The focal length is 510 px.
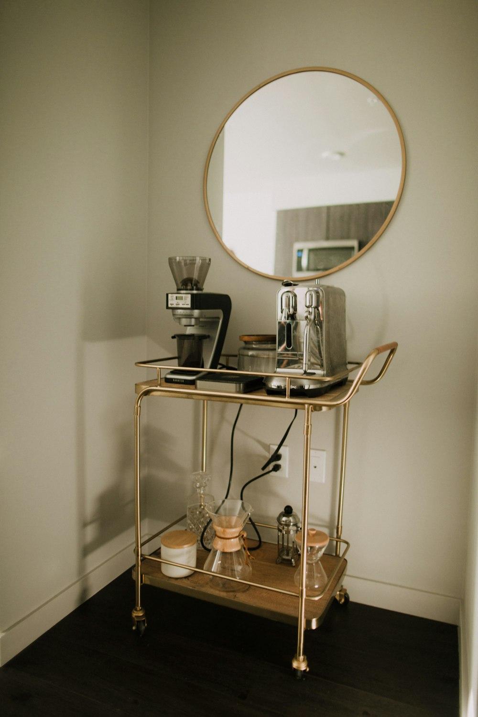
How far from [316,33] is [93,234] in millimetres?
920

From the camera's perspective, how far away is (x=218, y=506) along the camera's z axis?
146 centimetres

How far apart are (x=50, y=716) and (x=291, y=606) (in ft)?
1.99

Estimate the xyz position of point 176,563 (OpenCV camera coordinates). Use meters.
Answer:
(-0.17, 0.56, 1.40)

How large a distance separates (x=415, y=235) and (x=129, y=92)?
3.51ft

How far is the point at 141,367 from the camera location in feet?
6.03

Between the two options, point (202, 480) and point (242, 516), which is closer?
point (242, 516)

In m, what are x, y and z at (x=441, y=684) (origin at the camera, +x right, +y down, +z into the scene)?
(0.51, 0.82, 1.27)

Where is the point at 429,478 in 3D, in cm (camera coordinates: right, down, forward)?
(56, 35, 150)

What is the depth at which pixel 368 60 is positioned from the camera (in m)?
1.49

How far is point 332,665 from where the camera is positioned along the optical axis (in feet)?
4.38

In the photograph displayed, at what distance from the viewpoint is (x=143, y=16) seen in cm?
178

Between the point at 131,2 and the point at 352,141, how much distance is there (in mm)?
913

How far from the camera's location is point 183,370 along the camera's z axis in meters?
1.41

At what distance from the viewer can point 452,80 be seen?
4.58 feet

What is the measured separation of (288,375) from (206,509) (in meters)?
0.52

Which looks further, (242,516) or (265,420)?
(265,420)

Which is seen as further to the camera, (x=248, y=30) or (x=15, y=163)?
(x=248, y=30)

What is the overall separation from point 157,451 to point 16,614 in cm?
70

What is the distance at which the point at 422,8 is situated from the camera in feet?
4.65

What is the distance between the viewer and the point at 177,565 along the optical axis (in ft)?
4.58
